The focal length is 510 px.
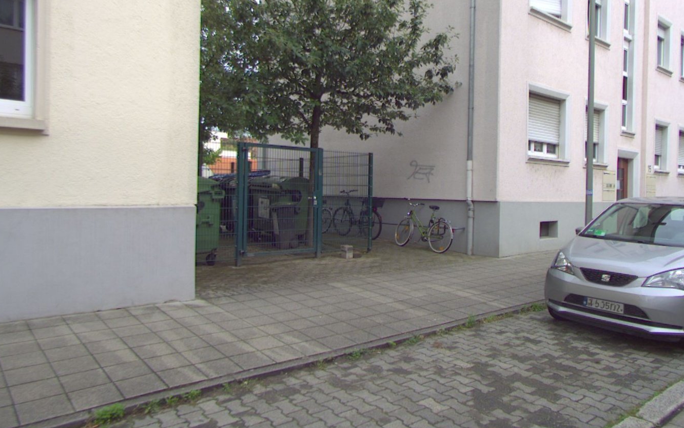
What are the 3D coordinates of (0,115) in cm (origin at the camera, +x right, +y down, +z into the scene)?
(-329, -91, 494)

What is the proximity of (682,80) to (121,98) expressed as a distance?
17.8 metres

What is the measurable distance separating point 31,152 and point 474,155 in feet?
26.5

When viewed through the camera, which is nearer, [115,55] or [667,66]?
[115,55]

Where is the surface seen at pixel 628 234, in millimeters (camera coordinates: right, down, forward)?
(3324, 225, 5858)

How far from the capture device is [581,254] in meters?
5.57

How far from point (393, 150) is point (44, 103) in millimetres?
8515

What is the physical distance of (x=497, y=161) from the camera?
10171 mm

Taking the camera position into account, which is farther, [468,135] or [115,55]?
[468,135]

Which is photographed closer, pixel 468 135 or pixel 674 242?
pixel 674 242

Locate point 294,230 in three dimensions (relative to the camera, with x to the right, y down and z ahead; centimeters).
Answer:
(-101, 35, 1111)

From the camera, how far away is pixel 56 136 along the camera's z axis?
16.7 feet

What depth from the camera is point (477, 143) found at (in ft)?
34.5

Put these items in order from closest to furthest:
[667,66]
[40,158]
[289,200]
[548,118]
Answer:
[40,158] < [289,200] < [548,118] < [667,66]

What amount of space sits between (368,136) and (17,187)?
9.07 metres

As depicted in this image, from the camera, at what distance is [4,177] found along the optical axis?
4.82m

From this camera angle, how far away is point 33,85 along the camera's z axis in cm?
508

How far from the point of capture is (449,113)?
11.1m

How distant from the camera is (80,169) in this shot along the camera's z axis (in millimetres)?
5210

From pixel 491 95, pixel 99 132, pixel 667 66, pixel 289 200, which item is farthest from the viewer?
pixel 667 66

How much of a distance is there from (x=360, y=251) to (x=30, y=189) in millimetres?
5829

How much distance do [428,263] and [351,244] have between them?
2546mm

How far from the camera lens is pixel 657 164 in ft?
50.6
